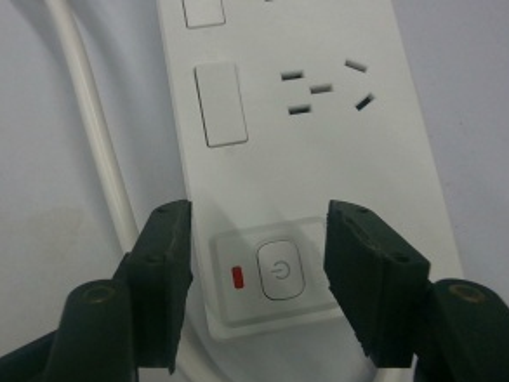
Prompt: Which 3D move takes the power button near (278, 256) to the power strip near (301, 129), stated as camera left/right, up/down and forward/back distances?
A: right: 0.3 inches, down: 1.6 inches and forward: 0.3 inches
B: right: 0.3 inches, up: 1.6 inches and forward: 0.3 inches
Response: B

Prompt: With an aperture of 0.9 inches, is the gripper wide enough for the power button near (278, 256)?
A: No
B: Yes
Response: B

